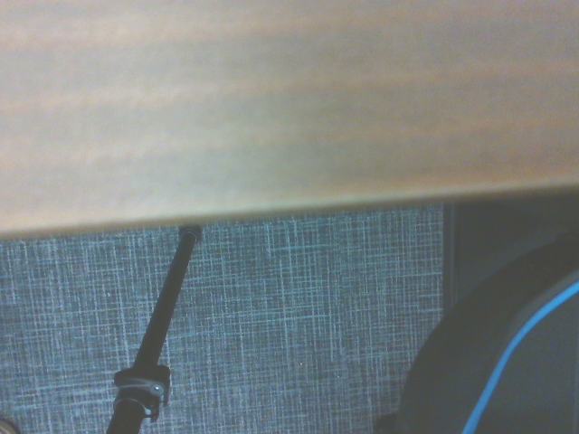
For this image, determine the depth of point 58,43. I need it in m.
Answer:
~0.054 metres
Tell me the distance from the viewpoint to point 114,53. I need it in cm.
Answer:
~5.4 centimetres
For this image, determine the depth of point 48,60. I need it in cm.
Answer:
~5.4 centimetres
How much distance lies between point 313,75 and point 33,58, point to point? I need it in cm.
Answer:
~2.7 centimetres
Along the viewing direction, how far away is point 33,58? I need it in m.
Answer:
~0.054 metres
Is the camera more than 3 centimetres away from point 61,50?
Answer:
yep
